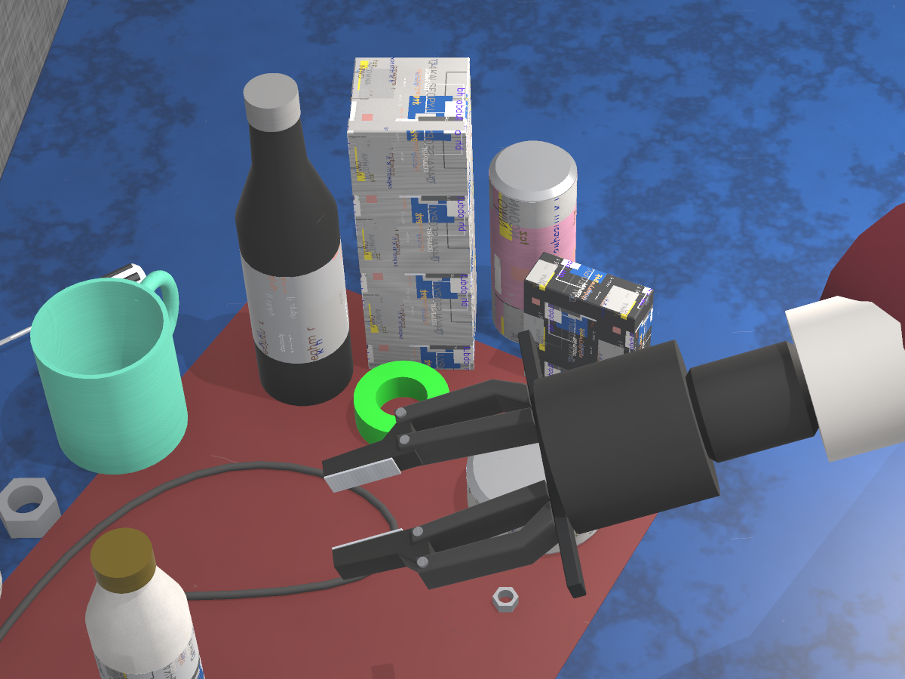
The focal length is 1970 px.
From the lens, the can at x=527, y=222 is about 117.7 cm away.
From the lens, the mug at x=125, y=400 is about 115.4 cm away.
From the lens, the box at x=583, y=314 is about 117.4 cm away.
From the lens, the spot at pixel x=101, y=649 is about 98.0 cm away.
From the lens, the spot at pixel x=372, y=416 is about 120.0 cm away.
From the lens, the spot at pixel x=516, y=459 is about 115.3 cm away.
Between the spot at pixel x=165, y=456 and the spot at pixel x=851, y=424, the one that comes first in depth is the spot at pixel x=851, y=424.
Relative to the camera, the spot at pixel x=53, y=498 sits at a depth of 116.7 cm.
